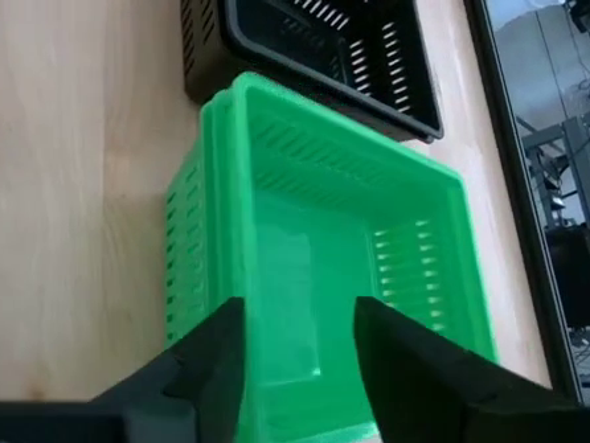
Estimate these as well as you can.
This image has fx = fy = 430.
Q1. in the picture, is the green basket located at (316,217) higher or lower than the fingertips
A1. higher

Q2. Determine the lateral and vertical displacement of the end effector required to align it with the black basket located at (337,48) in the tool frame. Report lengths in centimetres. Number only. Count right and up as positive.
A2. [4.6, 7.6]

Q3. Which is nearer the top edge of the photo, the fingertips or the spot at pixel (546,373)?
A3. the fingertips

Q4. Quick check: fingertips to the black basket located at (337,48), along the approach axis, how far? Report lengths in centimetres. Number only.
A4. 21.9

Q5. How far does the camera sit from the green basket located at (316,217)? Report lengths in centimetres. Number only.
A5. 22.4

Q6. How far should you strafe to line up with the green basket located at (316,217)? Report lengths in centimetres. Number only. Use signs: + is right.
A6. 2.3

